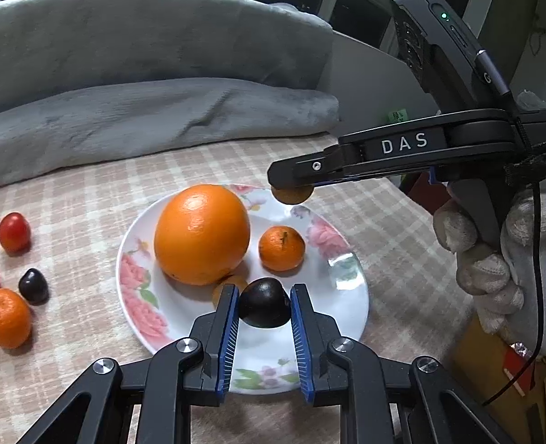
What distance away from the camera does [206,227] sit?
0.16 meters

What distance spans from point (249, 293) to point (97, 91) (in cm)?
28.6

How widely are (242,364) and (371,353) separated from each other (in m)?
0.10

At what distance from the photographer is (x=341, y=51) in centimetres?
43.8

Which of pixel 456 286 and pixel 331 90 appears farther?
pixel 331 90

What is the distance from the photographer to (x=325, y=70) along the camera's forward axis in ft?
1.48

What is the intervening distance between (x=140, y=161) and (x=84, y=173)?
6.7 centimetres

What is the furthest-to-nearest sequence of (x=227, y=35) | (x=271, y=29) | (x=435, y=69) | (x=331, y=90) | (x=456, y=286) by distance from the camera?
(x=331, y=90), (x=271, y=29), (x=227, y=35), (x=456, y=286), (x=435, y=69)

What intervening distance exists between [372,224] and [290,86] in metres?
0.27

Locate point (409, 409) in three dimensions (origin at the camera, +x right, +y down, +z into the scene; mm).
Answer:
(40, 55, 61)

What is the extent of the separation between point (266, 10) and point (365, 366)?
0.41 m

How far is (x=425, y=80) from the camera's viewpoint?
0.15 m

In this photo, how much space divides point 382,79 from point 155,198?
0.58 metres

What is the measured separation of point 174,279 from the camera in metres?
0.17

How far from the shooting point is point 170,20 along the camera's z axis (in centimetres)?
24.8

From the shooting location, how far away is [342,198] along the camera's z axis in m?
0.35

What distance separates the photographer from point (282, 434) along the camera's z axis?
135 mm

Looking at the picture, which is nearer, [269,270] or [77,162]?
[269,270]

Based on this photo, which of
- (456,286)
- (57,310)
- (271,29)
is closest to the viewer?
(57,310)

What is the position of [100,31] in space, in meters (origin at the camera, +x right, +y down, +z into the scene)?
(-0.187, -0.208, 0.208)

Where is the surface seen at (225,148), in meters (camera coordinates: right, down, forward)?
(-0.062, -0.097, 0.354)

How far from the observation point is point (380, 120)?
68.2 centimetres

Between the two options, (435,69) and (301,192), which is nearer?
(435,69)
